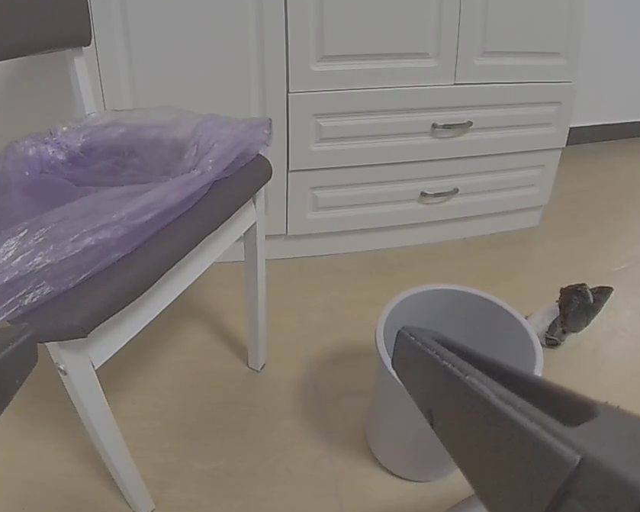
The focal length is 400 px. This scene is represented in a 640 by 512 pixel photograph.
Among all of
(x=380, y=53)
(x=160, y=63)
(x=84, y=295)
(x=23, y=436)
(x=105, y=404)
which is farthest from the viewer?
(x=380, y=53)

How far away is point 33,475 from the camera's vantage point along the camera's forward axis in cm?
52.1

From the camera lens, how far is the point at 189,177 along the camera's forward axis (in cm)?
38.3

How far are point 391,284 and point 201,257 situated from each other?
65.1 centimetres

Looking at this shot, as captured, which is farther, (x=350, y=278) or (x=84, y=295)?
(x=350, y=278)

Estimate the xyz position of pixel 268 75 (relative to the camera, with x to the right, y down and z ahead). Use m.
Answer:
(-0.096, -0.366, 0.753)

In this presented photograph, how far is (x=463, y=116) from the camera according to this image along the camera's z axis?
916 millimetres

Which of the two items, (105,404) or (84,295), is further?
(105,404)

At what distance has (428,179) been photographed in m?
1.005

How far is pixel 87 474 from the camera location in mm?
551

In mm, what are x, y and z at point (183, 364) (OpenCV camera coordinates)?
(-257, 223, 765)

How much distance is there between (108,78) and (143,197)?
522 mm

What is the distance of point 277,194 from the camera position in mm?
932

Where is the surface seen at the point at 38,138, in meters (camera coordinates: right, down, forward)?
(-0.380, -0.144, 0.431)

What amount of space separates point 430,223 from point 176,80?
2.473 feet

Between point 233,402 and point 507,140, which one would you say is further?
point 507,140

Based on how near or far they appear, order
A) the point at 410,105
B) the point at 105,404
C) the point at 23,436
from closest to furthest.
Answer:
1. the point at 105,404
2. the point at 23,436
3. the point at 410,105

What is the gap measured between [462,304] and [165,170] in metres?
0.489

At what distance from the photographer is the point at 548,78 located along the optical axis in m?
0.921

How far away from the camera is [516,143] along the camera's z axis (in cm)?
100.2

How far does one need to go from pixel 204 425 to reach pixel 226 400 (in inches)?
2.44

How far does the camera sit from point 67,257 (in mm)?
265

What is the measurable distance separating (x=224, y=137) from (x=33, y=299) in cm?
29.8
